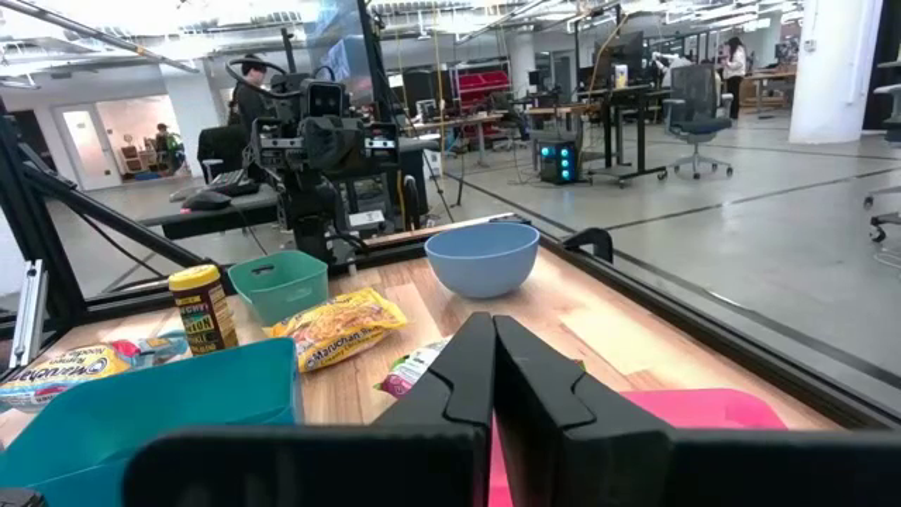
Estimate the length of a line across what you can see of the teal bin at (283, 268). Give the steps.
True size ≈ 11.5 cm
Opposite edges: (243, 299), (324, 264)
Size in pixels = √((324 − 243)² + (299 − 264)²) = 88 px
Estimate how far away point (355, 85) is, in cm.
112.7
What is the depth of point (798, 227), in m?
3.100
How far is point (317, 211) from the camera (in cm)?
71.5
